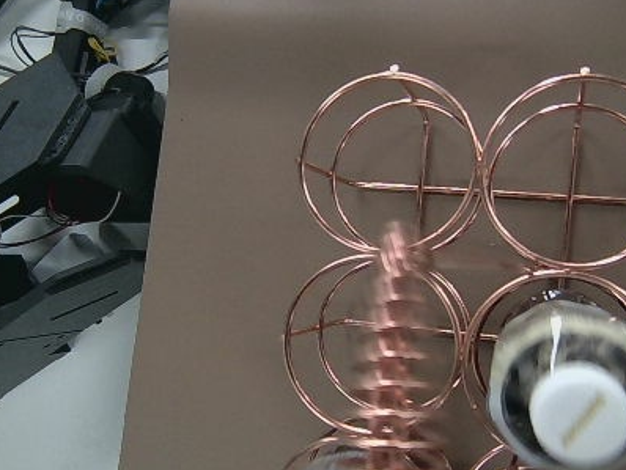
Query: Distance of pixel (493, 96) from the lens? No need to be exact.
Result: 45 centimetres.
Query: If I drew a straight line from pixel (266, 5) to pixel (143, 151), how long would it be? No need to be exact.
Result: 14 centimetres.
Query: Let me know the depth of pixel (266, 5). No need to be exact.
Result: 49 centimetres.
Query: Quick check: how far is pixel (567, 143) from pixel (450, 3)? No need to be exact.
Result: 11 centimetres.
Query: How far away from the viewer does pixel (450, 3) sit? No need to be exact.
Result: 46 centimetres.
